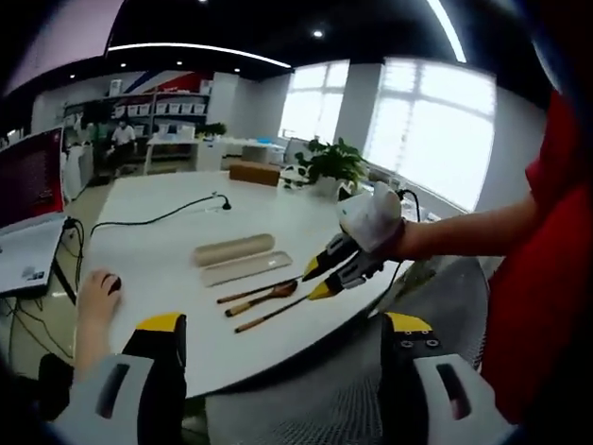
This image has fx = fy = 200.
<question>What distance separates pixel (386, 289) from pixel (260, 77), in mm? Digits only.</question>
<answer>6578</answer>
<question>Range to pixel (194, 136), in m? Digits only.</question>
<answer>2.936</answer>
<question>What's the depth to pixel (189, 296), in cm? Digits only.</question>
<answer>35.7</answer>
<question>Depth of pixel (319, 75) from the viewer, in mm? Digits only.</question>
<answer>3405</answer>
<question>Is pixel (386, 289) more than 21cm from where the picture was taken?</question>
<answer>Yes.</answer>
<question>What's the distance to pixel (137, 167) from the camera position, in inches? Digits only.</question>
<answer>128.0</answer>
